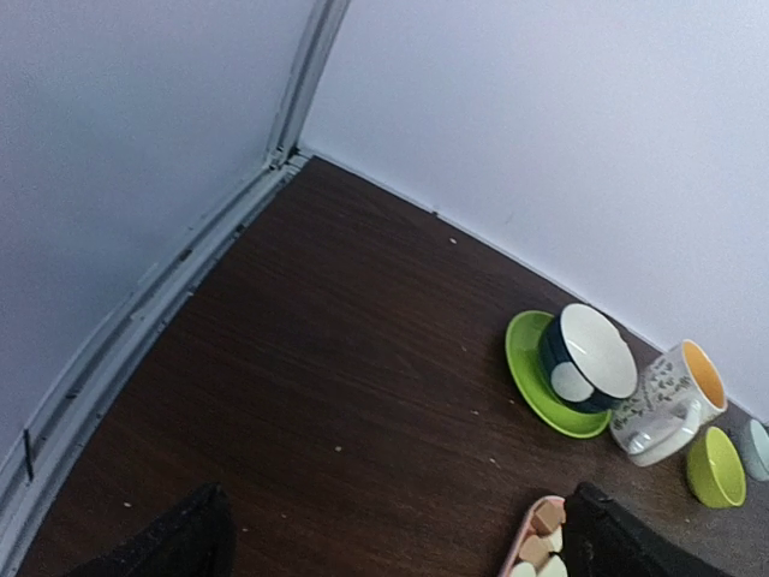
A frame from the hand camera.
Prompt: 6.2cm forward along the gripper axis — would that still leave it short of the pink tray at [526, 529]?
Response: Yes.

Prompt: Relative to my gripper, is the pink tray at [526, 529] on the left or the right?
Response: Right.

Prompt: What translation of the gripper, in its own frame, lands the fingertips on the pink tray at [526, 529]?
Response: Right by 9.8cm / down by 17.9cm / forward by 10.5cm.

